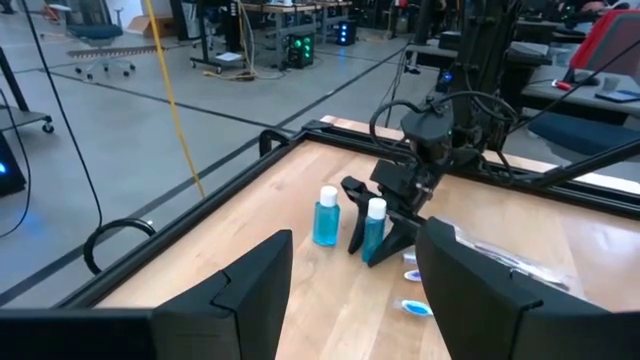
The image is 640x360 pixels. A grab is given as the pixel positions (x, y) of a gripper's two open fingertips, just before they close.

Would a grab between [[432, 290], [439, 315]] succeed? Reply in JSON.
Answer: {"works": false, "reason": "misses"}

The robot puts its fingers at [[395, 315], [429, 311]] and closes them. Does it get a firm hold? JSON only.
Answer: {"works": true}

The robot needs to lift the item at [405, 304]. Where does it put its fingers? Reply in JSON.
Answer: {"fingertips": [[409, 298], [414, 325]]}

